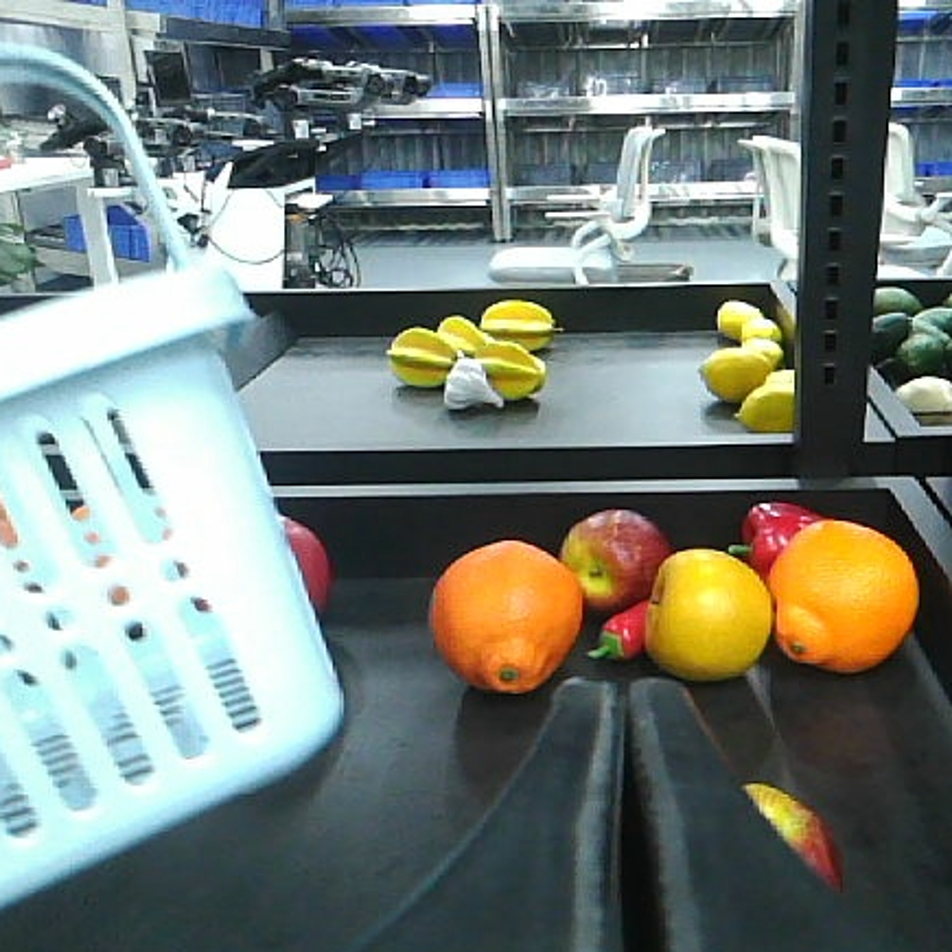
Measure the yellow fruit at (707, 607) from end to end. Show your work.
True size ≈ 8.2 cm
Edges: (707, 550), (707, 681)
Size in the image = 681 - 550 = 131 px
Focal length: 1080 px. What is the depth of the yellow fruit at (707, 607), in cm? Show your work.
Depth = focal length * true size / size in the image = 1080 * 8.2 / 131 = 67.6 cm
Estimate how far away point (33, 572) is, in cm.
31.2
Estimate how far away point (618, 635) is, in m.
0.713
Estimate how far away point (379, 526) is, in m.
0.837
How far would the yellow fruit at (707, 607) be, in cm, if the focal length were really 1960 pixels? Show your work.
Depth = focal length * true size / size in the image = 1960 * 8.2 / 131 = 122.7 cm
